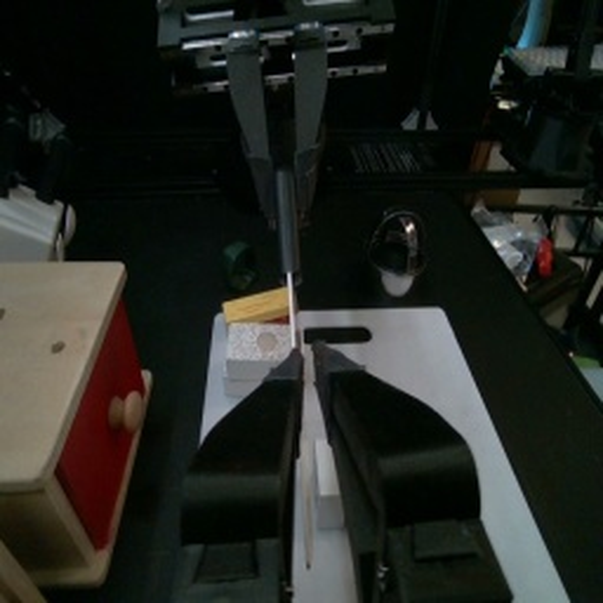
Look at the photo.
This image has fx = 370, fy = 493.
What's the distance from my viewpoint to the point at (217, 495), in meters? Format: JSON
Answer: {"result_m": 0.070}
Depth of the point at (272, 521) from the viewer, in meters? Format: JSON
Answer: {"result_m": 0.069}
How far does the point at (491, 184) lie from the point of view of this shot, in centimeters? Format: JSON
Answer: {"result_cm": 52.8}
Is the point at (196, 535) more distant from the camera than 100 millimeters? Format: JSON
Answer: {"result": false}
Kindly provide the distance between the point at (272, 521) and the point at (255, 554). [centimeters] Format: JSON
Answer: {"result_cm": 0.6}
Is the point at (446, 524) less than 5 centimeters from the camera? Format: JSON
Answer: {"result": false}
